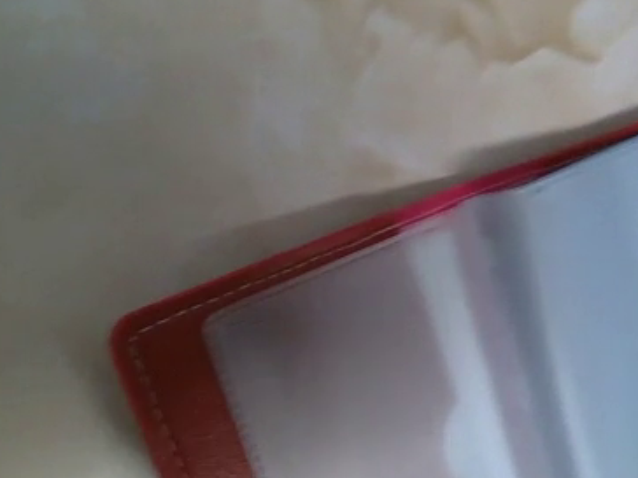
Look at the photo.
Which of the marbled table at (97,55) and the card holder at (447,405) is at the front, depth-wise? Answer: The marbled table, by the look of it.
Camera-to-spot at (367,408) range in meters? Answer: I'd estimate 0.132 m.
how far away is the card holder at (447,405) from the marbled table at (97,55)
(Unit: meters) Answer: Estimated: 0.094 m.
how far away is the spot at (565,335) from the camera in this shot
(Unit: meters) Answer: 0.155 m.
